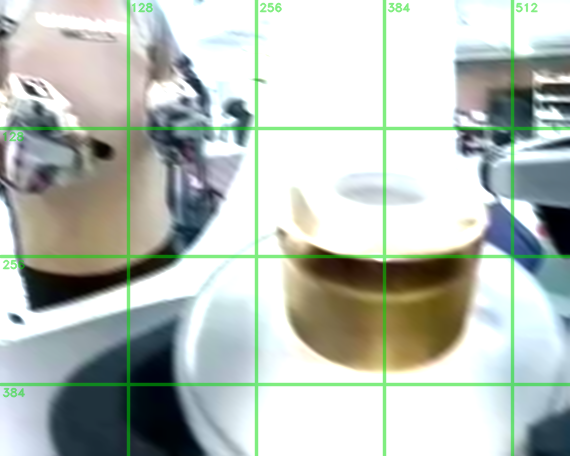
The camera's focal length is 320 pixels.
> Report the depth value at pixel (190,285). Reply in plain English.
320 millimeters or so.
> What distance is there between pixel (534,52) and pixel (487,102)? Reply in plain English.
Estimated: 1175 millimeters.
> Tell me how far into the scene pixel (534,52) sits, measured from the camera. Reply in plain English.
It's roughly 3640 millimeters from the lens.
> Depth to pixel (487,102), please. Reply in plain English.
It's about 4428 millimeters away.
